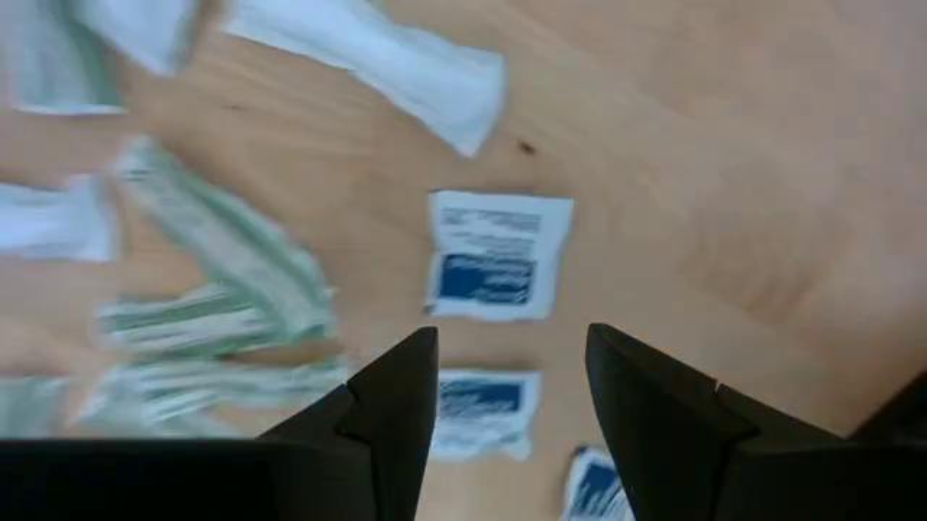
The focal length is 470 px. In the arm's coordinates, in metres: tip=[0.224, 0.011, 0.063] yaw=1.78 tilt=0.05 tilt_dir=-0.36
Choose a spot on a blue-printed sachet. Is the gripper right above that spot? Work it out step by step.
Blue-printed sachet: pixel (497, 253)
Spot straight below the gripper: (498, 242)
Offset right in the image ≈ 0.000 m
Offset up in the image ≈ -0.004 m
Image right, in the arm's axes = (cos(yaw), sin(yaw)) = (cos(1.78), sin(1.78)) = (-0.208, 0.978)
Image up, in the arm's axes = (-sin(yaw), cos(yaw)) = (-0.978, -0.208)
Move = offset right × image right + offset up × image up = 0.000 × (-0.208, 0.978) + (-0.004) × (-0.978, -0.208) = (0.004, 0.001) m
Goal = tip + move = (0.224, 0.011) + (0.004, 0.001) = (0.228, 0.012) m
Length of the move = √(0.004² + 0.001²) = 0.004 m
Lined up (within 0.02 m)? 0.004 < 0.02, so yes
